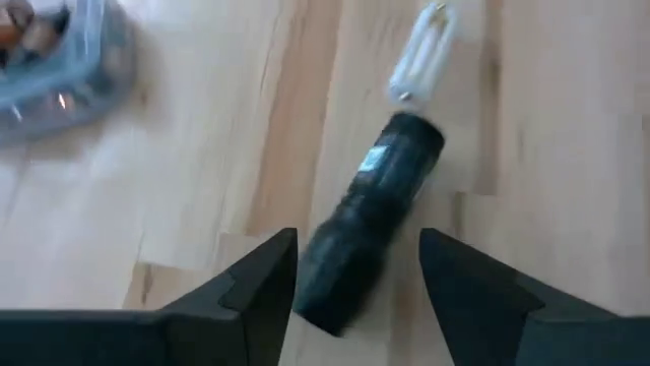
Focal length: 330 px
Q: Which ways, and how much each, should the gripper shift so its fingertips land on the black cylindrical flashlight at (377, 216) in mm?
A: right: 9 mm, up: 2 mm and forward: 17 mm
